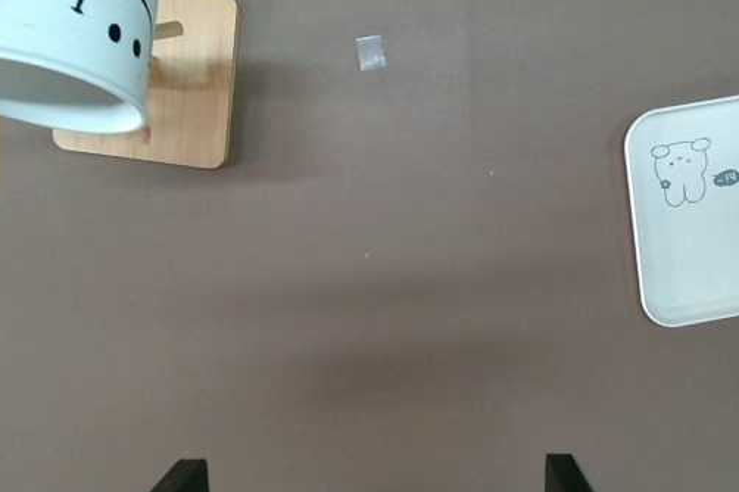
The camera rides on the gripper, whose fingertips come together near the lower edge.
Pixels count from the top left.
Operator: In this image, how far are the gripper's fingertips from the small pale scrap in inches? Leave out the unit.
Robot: 17.7
